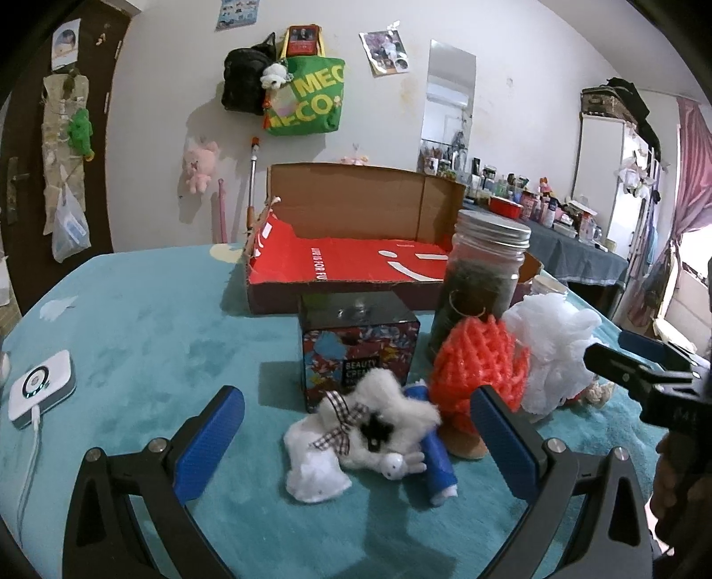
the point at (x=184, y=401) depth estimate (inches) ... 6.2
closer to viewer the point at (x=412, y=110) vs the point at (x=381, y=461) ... point at (x=381, y=461)
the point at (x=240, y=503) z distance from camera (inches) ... 4.2
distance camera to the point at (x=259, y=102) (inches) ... 33.7
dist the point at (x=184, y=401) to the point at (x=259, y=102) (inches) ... 47.4
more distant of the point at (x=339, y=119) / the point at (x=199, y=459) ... point at (x=339, y=119)
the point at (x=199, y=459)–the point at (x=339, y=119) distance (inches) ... 49.3
